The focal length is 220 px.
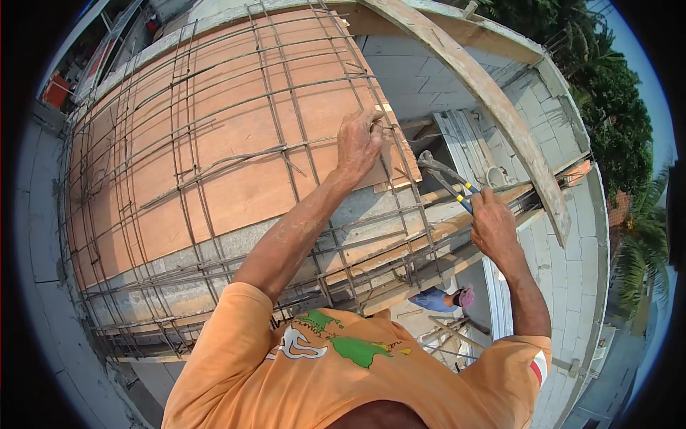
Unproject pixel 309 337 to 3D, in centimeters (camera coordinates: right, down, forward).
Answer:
(-5.8, 17.5, 27.3)

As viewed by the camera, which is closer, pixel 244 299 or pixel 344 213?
pixel 244 299

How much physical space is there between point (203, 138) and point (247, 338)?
0.42 metres

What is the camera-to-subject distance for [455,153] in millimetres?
1753

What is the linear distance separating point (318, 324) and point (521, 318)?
1.114 feet

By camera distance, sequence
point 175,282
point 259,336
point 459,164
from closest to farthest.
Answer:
1. point 259,336
2. point 175,282
3. point 459,164

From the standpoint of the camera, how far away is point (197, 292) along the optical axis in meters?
0.36

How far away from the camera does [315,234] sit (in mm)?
316

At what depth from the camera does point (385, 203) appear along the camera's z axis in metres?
0.44

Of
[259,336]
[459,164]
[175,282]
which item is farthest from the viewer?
[459,164]

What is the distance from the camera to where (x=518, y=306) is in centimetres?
25.5

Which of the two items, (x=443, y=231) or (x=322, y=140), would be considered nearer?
(x=322, y=140)

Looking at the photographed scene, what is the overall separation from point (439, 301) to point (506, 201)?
1792 mm

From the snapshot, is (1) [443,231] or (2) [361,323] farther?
(1) [443,231]

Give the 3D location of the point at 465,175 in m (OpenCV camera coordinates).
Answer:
(1.033, -0.355, 1.747)

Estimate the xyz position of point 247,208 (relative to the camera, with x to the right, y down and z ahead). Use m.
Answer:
(-0.195, -0.012, 0.384)

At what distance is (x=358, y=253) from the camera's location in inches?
16.71

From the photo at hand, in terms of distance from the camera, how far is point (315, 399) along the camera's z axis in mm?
138

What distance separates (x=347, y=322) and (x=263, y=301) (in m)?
0.18

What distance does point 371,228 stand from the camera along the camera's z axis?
0.43 metres

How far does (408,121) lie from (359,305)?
1.94m

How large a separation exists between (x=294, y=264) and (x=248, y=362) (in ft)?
0.52

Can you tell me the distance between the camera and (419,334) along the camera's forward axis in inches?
138.09
